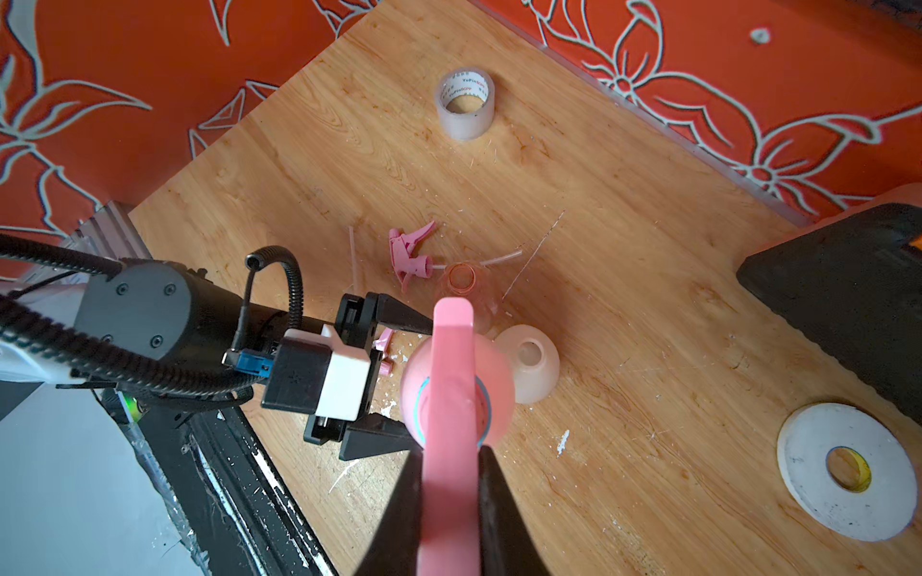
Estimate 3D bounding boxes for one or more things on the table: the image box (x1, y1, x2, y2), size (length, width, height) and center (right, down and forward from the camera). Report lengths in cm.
- white tape roll: [435, 68, 495, 141]; [9.5, 8.5, 4.8]; [0.7, -27.3, 51.4] cm

